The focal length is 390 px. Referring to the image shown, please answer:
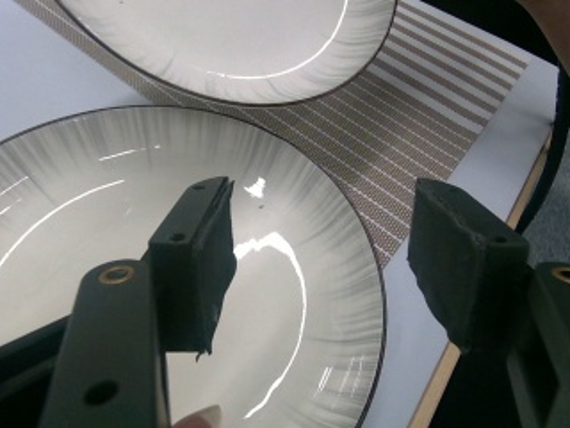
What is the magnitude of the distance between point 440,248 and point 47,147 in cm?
17.3

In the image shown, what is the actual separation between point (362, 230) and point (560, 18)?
0.606ft

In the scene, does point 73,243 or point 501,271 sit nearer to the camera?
point 501,271

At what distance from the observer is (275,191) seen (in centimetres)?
19.7

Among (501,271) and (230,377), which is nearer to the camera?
(501,271)

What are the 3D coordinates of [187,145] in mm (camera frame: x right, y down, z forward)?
(-50, -36, 201)

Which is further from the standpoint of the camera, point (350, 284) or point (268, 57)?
point (268, 57)

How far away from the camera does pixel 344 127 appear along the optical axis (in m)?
0.266

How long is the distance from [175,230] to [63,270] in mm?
114

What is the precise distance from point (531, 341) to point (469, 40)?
37.8cm

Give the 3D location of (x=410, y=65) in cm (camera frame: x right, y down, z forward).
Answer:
(10.8, -12.7, 32.5)

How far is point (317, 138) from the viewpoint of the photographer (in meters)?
0.256

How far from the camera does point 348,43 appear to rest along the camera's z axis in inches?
8.81

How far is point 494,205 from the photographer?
0.245m

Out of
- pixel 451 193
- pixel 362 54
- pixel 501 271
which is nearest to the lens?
pixel 501 271

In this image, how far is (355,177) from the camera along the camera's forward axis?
24.1 cm

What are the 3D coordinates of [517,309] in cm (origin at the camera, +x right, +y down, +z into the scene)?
(4.7, 1.9, 7.5)

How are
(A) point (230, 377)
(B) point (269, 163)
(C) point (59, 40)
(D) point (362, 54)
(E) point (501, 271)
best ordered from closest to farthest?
1. (E) point (501, 271)
2. (A) point (230, 377)
3. (B) point (269, 163)
4. (D) point (362, 54)
5. (C) point (59, 40)

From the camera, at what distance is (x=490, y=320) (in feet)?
0.256

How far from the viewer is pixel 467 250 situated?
0.256 feet

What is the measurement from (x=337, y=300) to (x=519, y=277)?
0.099 metres

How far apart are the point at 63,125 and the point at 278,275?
0.397ft

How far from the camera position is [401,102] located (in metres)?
0.294
